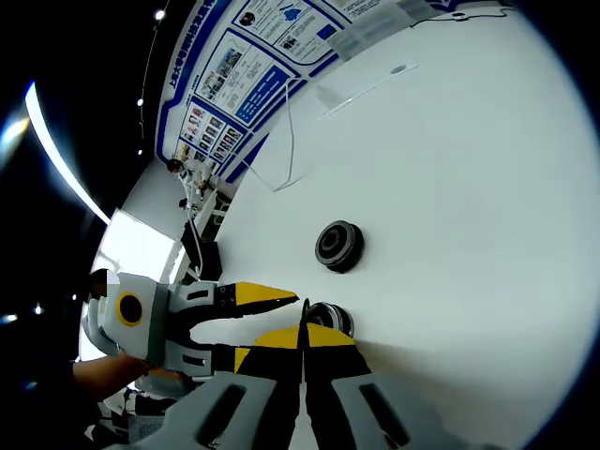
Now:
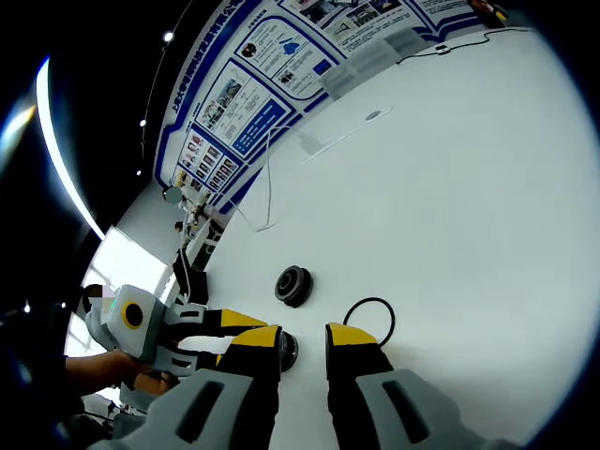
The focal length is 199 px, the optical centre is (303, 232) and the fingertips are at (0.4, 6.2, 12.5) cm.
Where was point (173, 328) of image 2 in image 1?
[181, 315]
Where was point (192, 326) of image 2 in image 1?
[202, 309]
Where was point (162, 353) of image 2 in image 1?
[172, 350]
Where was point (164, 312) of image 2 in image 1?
[168, 298]
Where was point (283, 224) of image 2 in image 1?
[307, 180]
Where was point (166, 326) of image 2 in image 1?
[172, 315]
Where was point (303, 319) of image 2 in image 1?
[355, 287]
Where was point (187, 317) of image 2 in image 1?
[196, 299]
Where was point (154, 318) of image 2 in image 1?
[156, 308]
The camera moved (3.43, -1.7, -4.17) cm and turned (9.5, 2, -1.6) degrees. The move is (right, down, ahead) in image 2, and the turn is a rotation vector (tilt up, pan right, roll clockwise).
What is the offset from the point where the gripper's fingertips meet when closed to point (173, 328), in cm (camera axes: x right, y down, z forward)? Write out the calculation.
Match in image 1: (181, 315)
Lens distortion: too large to triangulate
Depth by eye ≈ 15.8 cm
Right of the camera ≈ -13.7 cm
Down from the camera ≈ 10.2 cm
From the fingertips = (right, down, depth) - fingertips = (-13.7, 10.2, 15.8) - (0.4, 6.2, 12.5) = (-14.1, 4.0, 3.3) cm
If I closed now, would that point be between the fingertips? no
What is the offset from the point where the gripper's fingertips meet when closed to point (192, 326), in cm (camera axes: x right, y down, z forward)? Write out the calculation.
Match in image 1: (202, 309)
Lens distortion: too large to triangulate
Depth by eye ≈ 16.2 cm
Right of the camera ≈ -11.3 cm
Down from the camera ≈ 9.6 cm
From the fingertips = (right, down, depth) - fingertips = (-11.3, 9.6, 16.2) - (0.4, 6.2, 12.5) = (-11.7, 3.4, 3.7) cm
If I closed now, would that point be between the fingertips? no
